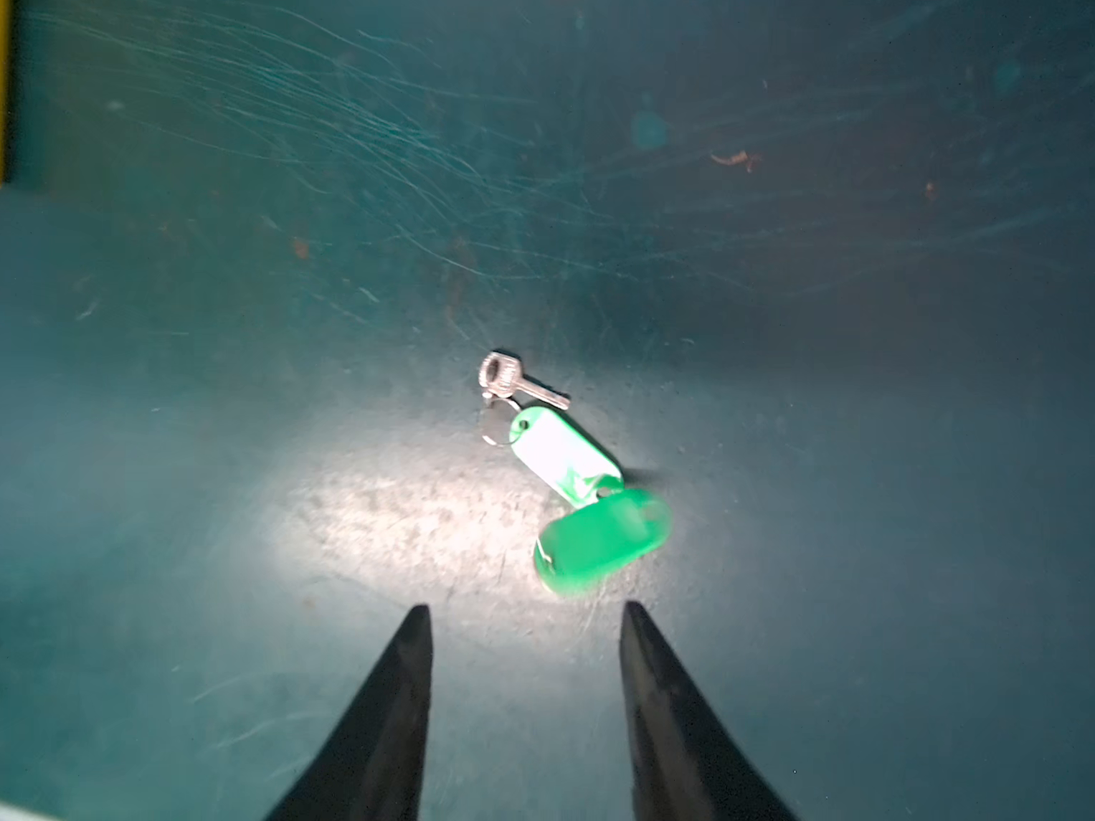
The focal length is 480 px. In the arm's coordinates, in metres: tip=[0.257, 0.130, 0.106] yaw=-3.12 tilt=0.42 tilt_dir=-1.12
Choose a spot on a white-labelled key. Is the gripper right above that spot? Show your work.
White-labelled key: at (503, 380)
Spot straight below the gripper: (560, 493)
Offset right in the image ≈ -0.022 m
Offset up in the image ≈ 0.040 m
Image right, in the arm's axes = (cos(yaw), sin(yaw)) = (cos(-3.12), sin(-3.12)) = (-1.000, -0.022)
Image up, in the arm's axes = (-sin(yaw), cos(yaw)) = (0.022, -1.000)
Move = offset right × image right + offset up × image up = -0.022 × (-1.000, -0.022) + 0.040 × (0.022, -1.000) = (0.023, -0.040) m
Goal = tip + move = (0.257, 0.130) + (0.023, -0.040) = (0.280, 0.090) m
Length of the move = √(0.023² + (-0.040)²) = 0.046 m
Lined up (within 0.02 m)? 0.046 ≥ 0.02, so no
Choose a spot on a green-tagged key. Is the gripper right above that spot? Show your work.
Green-tagged key: at (551, 446)
Spot straight below the gripper: (560, 493)
Offset right in the image ≈ -0.004 m
Offset up in the image ≈ 0.017 m
Image right, in the arm's axes = (cos(yaw), sin(yaw)) = (cos(-3.12), sin(-3.12)) = (-1.000, -0.022)
Image up, in the arm's axes = (-sin(yaw), cos(yaw)) = (0.022, -1.000)
Move = offset right × image right + offset up × image up = -0.004 × (-1.000, -0.022) + 0.017 × (0.022, -1.000) = (0.004, -0.017) m
Goal = tip + move = (0.257, 0.130) + (0.004, -0.017) = (0.261, 0.113) m
Length of the move = √(0.004² + (-0.017)²) = 0.017 m
Lined up (within 0.02 m)? 0.017 < 0.02, so yes
